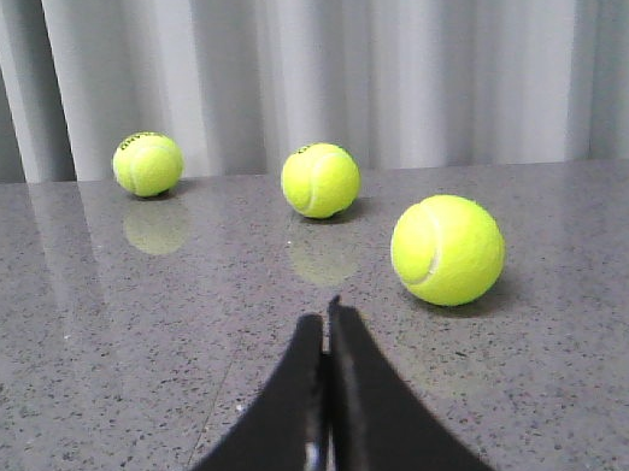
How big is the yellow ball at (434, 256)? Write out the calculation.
Real span ≈ 6.5 cm
Opposite edges: (397, 275), (496, 225)
Span in the image = √((496 − 397)² + (275 − 225)²) = 111 px
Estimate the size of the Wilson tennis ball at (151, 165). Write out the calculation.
Real span ≈ 6.7 cm
Opposite edges: (117, 148), (178, 179)
Span in the image = √((178 − 117)² + (179 − 148)²) = 68 px
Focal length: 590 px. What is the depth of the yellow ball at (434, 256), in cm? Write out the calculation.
Distance from the camera = focal length × real span / span in the image = 590 × 6.5 / 111 = 34.5 cm
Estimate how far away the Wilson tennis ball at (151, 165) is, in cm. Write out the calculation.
Distance from the camera = focal length × real span / span in the image = 590 × 6.7 / 68 = 58.1 cm
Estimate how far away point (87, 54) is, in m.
0.668
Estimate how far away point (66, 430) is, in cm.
28.0
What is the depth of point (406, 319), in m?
0.351
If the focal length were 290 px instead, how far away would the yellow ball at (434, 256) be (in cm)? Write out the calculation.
Distance from the camera = focal length × real span / span in the image = 290 × 6.5 / 111 = 17.0 cm
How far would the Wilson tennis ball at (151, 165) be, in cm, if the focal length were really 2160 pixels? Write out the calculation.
Distance from the camera = focal length × real span / span in the image = 2160 × 6.7 / 68 = 212.8 cm
